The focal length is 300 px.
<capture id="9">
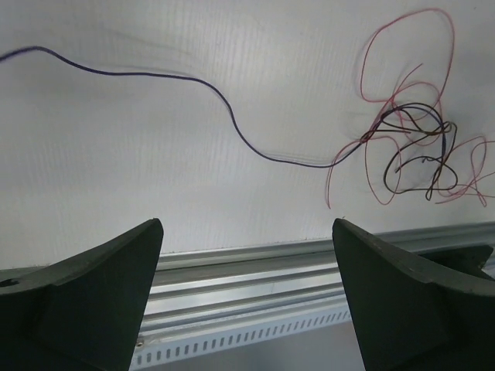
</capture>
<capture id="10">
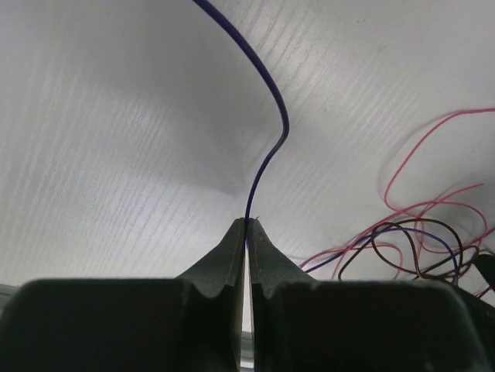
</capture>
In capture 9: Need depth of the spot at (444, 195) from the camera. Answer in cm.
About 40.4 centimeters.
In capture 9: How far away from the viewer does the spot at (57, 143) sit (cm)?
About 22.1 centimeters.
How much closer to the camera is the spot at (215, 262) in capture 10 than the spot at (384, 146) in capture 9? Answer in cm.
23.6 centimeters.
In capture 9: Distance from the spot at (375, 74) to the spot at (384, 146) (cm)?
About 8.3 centimeters.
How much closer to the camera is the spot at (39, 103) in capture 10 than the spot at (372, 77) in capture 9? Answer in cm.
15.6 centimeters.
